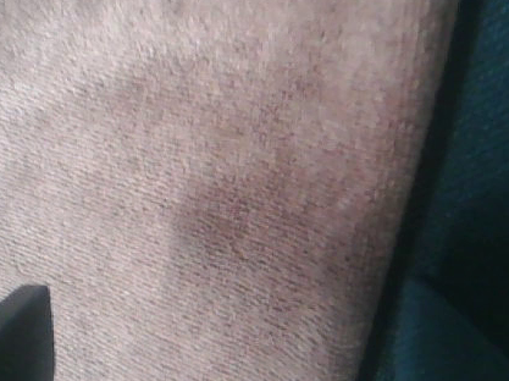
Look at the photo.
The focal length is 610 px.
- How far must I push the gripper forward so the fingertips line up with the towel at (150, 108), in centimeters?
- About 4.1 centimeters, forward only.
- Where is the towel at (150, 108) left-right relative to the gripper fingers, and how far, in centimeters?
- Around 1.6 centimeters left.
